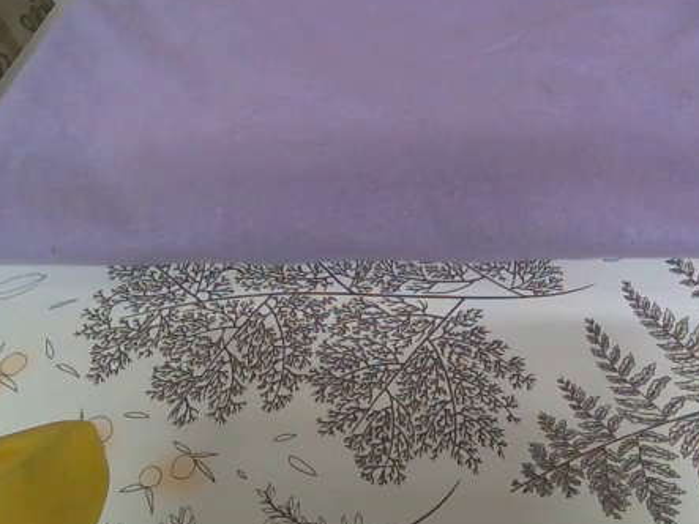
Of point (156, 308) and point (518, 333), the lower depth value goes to point (518, 333).
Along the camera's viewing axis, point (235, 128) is 222 millimeters out.
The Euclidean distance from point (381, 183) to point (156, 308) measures 84 millimeters.
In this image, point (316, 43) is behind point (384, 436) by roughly 77 millimeters.
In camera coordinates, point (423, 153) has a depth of 199 millimeters.
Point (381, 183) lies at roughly 194 millimeters from the camera.
